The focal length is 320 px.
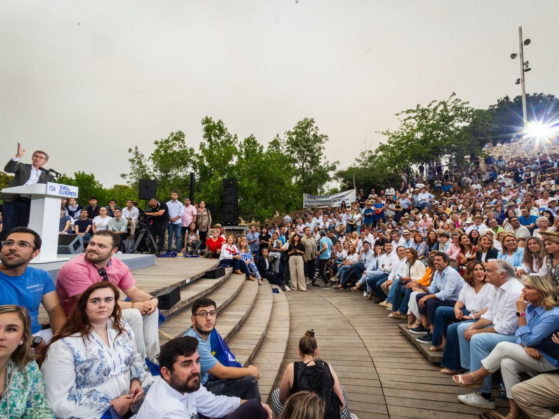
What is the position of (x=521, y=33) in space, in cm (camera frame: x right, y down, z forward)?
(1330, -967, 1687)

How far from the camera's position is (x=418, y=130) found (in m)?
21.4

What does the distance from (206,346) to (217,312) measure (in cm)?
223

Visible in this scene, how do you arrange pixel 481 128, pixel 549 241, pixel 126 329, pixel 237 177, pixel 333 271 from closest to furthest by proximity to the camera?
1. pixel 126 329
2. pixel 549 241
3. pixel 333 271
4. pixel 237 177
5. pixel 481 128

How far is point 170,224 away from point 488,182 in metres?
16.0

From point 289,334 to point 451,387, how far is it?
2.34m

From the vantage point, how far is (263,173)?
66.5 feet

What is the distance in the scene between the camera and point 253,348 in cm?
353

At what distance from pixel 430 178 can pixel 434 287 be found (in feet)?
60.3

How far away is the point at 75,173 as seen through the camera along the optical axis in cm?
3900

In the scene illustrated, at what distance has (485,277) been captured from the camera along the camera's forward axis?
346cm

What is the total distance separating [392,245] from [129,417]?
6.42 meters

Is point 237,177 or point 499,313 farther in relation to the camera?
point 237,177

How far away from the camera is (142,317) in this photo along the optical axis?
2.50 m

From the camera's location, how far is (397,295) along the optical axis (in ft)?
18.8

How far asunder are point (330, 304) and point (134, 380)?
5.30m

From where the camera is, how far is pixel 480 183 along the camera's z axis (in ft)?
54.8

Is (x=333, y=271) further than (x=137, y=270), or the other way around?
(x=333, y=271)

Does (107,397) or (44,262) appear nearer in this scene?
(107,397)

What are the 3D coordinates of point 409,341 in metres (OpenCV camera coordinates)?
(1.87, 1.90, 4.49)

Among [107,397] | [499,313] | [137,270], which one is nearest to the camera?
[107,397]

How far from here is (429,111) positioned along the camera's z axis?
21654mm

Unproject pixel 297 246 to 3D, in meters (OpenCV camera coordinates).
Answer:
(0.50, 1.03, 8.84)
